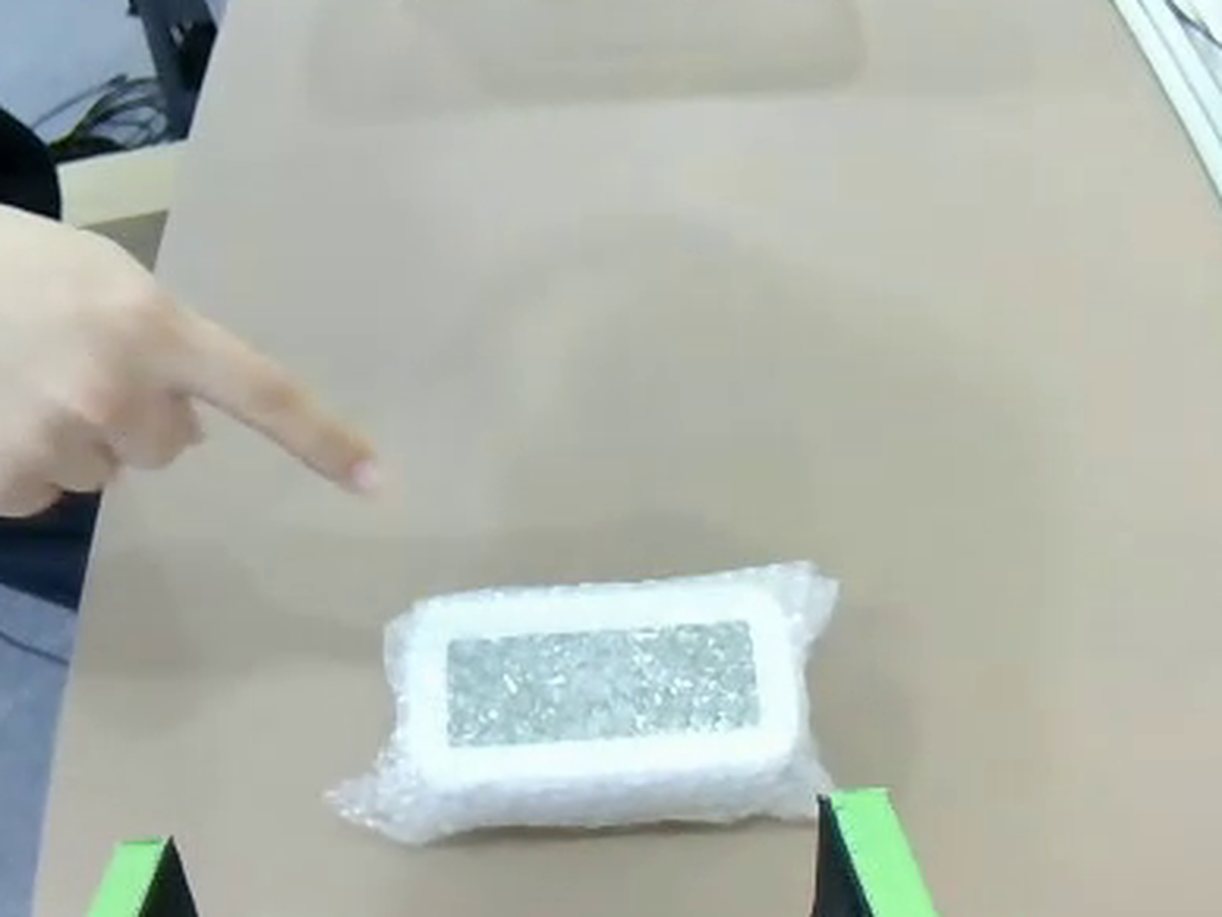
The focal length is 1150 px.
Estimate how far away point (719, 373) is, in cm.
51.9
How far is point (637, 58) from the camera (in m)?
0.637
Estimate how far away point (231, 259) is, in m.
0.599
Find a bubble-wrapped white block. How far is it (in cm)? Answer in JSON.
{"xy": [637, 704], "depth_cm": 39.0}
